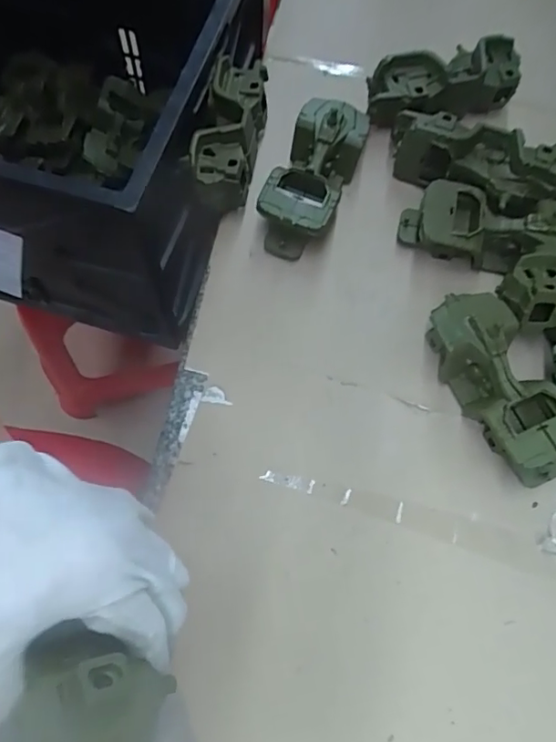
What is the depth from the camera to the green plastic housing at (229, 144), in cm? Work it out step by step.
Edges: (259, 59), (219, 213)
Physical size parallel to the image plane: about 17.5 cm
Apparent size = sqrt((259 - 219)^2 + (213 - 59)^2) = 159 px
Focal length: about 540 px
Depth = focal length * physical size / apparent size = 540 * 17.5 / 159 = 59.4 cm
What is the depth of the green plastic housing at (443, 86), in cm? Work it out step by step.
Edges: (368, 97), (519, 67)
Physical size parallel to the image plane: about 18.1 cm
Apparent size = sqrt((519 - 368)^2 + (97 - 67)^2) = 154 px
Depth = focal length * physical size / apparent size = 540 * 18.1 / 154 = 63.5 cm
